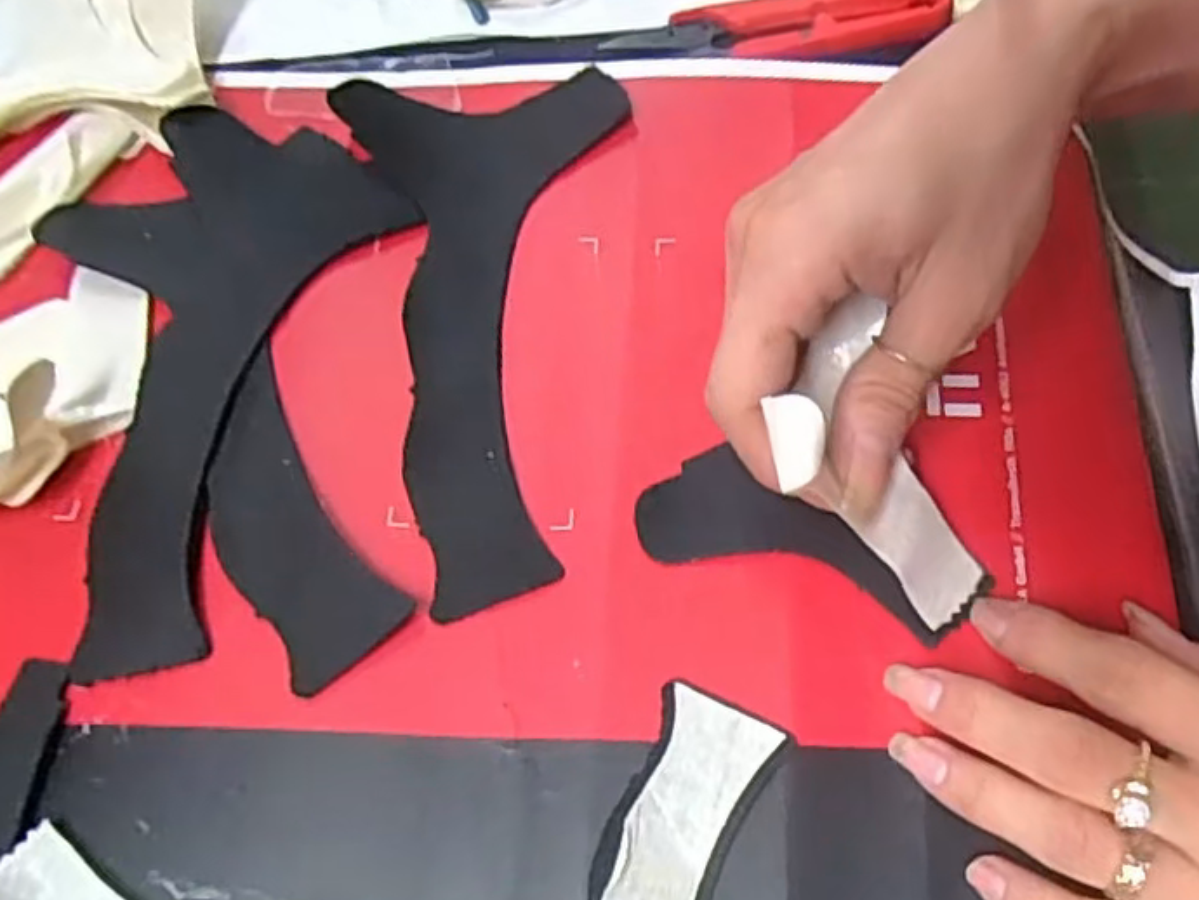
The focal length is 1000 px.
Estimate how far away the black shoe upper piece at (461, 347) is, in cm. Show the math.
Endpoints: (363, 80), (471, 616)
Actual size ≈ 16.9 cm
Size in pixels = √((471 − 363)² + (616 − 80)²) = 547 px
Distance from the camera = focal length × actual size / size in pixels = 1000 × 16.9 / 547 = 30.9 cm
